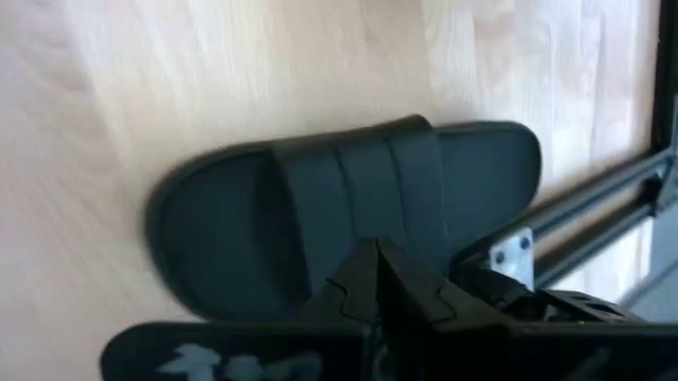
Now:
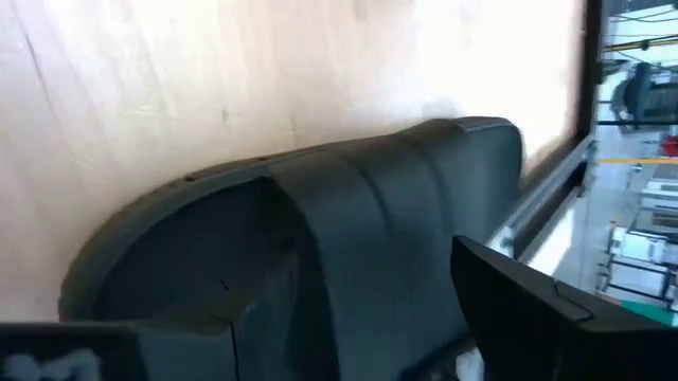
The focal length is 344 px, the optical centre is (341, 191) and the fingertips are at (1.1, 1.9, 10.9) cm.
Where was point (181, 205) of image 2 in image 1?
[214, 160]
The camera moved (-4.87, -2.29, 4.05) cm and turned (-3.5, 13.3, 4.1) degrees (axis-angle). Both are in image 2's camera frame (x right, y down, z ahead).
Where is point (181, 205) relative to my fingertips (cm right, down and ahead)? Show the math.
Same point in image 1: (214, 160)
Lens distortion: small
Corrected for the turn = (214, 160) rotated by (3.5, -13.3, -4.1) degrees = (108, 147)
Shift in x = 108 - 181 = -73 px
Pixels from centre = 108 - 341 = -233 px
Depth = (focal length * move right - pixels from centre * move ahead) / shift = (344 * (-4.87) - (-233) * 4.05) / (-73) = (-1675.28 - (-943.65)) / (-73) = -731.63 / (-73) = 10.0 cm
Right of the camera = (x - centre x) * depth / focal length = (181 - 341) * 10.0 / 344 = -4.7 cm
Down from the camera = (y - centre y) * depth / focal length = (205 - 191) * 10.0 / 344 = 0.4 cm
Offset = (right, down, depth) - fingertips = (-4.7, 0.4, 10.0) - (1.1, 1.9, 10.9) = (-5.8, -1.5, -0.9) cm
Between the fingers? no
